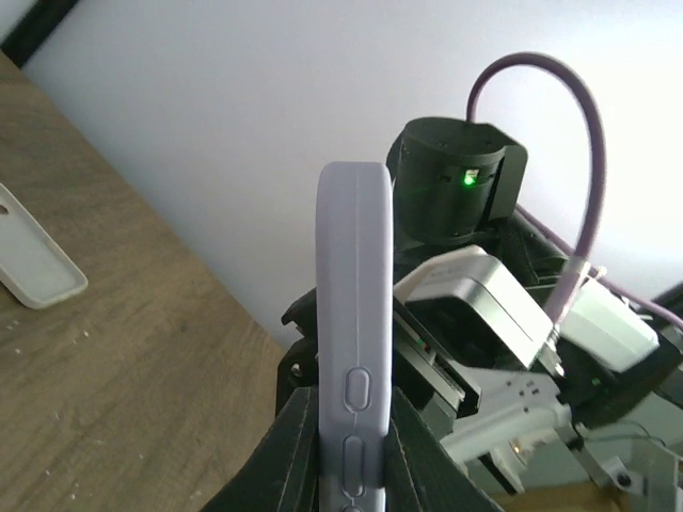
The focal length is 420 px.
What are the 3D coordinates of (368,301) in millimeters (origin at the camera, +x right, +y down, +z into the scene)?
(4, 7, 73)

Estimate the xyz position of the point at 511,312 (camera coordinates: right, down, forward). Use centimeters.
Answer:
(6.1, 1.9, 15.4)

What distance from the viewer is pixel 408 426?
7.4 cm

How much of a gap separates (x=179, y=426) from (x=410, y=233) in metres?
0.355

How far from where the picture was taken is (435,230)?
0.245 meters

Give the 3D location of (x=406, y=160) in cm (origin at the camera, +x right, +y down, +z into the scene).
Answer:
(3.4, -5.6, 23.7)

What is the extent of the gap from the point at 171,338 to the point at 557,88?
2.187 feet

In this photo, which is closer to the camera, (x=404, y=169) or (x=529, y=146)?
(x=404, y=169)

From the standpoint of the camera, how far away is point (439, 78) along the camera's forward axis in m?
0.654

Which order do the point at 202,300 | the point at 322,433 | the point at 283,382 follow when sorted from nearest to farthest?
the point at 322,433 → the point at 283,382 → the point at 202,300

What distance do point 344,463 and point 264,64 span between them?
0.696 m

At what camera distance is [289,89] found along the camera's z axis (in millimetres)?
673

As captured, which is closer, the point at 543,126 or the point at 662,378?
the point at 662,378

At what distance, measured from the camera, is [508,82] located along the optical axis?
63.9 cm

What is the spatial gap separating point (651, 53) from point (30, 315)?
0.869m

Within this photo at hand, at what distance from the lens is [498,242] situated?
0.274m

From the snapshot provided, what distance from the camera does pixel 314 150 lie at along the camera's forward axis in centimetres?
70.0

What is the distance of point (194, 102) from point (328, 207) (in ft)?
2.316

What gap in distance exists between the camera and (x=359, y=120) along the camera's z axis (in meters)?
0.681

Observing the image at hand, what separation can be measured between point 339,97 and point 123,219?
37.9cm

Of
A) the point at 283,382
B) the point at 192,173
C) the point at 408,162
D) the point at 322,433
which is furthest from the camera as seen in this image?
the point at 192,173

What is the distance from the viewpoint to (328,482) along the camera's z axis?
77 mm
